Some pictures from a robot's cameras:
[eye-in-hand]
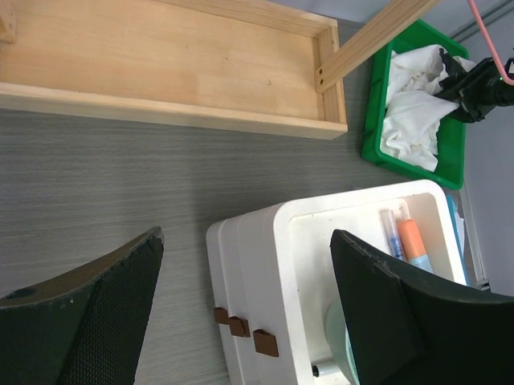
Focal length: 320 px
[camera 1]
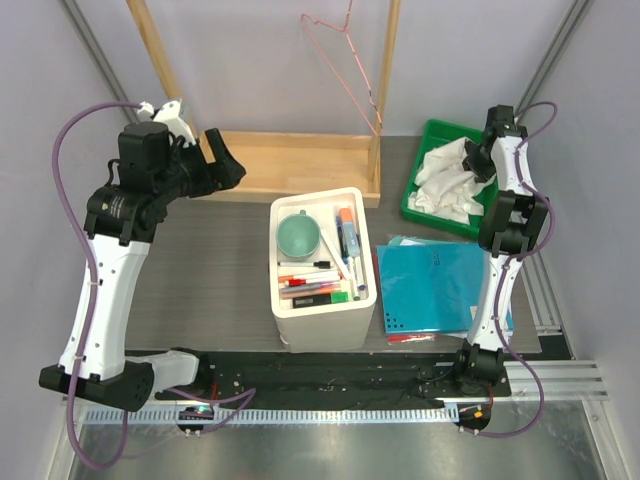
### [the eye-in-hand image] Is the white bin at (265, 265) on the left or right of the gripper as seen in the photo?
right

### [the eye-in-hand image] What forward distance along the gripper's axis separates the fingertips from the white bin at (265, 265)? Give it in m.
0.062 m

